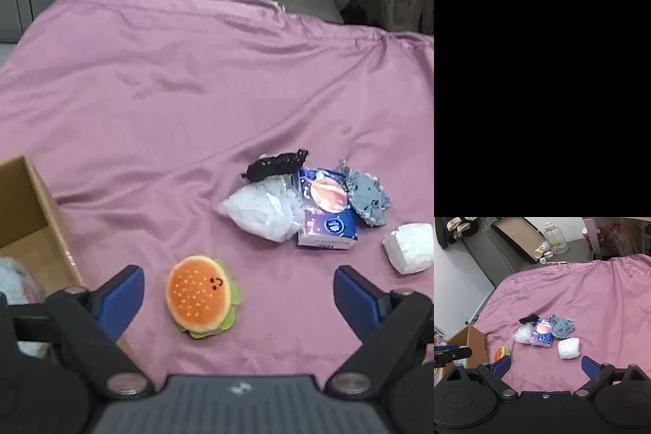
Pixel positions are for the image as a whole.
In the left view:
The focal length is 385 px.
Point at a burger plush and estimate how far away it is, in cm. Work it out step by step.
Pixel: (201, 297)
Endpoints: (169, 311), (234, 281)
Size in pixels = √((234 − 169)² + (311 − 281)²) = 72 px
Physical size ≈ 5.4 cm
Distance from the camera = focal length × physical size / size in pixels = 385 × 5.4 / 72 = 28.9 cm
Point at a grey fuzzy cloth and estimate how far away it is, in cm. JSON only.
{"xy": [368, 195], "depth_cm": 35.3}
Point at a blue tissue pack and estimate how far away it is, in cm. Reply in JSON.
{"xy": [327, 216], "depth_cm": 33.0}
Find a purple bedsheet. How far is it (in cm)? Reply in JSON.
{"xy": [224, 85], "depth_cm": 44.3}
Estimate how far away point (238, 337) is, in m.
0.282
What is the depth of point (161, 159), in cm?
37.4
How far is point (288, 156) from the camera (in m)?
0.342
